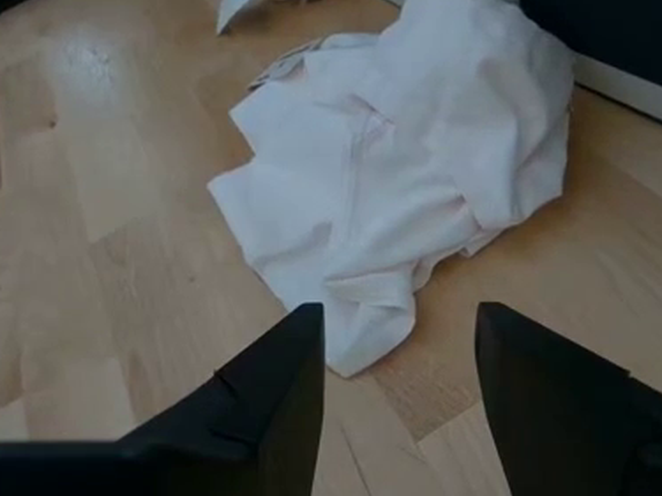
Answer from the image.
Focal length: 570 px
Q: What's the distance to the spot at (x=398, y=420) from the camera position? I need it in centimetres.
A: about 19.4 centimetres
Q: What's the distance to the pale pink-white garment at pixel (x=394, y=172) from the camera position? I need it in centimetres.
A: about 21.6 centimetres
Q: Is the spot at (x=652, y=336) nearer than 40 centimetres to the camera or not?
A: yes
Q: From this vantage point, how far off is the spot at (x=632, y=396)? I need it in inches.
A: about 2.7 inches
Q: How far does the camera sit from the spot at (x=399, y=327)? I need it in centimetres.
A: about 20.7 centimetres
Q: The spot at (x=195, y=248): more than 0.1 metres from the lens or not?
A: yes
